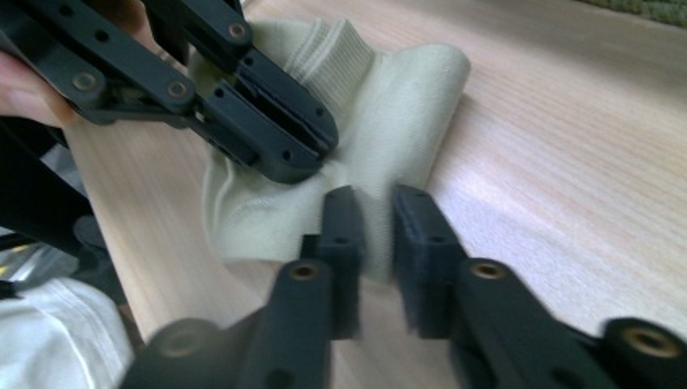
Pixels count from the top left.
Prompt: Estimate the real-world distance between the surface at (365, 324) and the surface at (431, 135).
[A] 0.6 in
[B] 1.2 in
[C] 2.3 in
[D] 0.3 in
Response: C

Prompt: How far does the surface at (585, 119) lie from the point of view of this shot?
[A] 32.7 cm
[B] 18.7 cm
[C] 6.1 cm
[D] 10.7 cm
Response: D

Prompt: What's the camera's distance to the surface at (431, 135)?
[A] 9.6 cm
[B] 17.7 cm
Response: A

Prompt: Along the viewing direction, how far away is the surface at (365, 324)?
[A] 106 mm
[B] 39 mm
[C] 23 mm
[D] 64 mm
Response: A

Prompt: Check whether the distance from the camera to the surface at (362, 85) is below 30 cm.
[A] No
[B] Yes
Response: B

